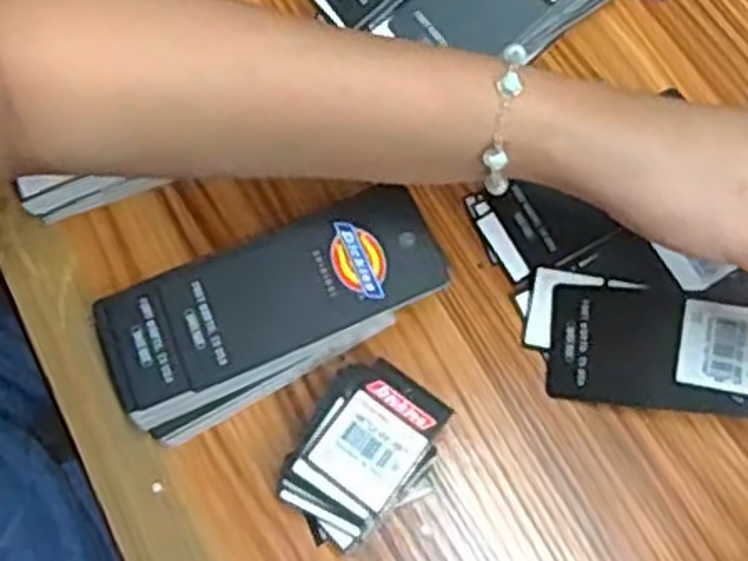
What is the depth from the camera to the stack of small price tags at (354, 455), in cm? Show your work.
Edge pixels: (411, 379), (319, 542)
Actual size parallel to the image plane ≈ 7.5 cm
Apparent size = √((411 - 319)² + (542 - 379)²) = 187 px
Focal length ≈ 940 px
Depth = focal length × actual size / apparent size = 940 × 7.5 / 187 = 37.7 cm
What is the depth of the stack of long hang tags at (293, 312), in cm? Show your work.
Edge pixels: (111, 383), (436, 242)
Actual size parallel to the image plane ≈ 14.9 cm
Apparent size = √((436 - 111)² + (383 - 242)²) = 354 px
Depth = focal length × actual size / apparent size = 940 × 14.9 / 354 = 39.6 cm
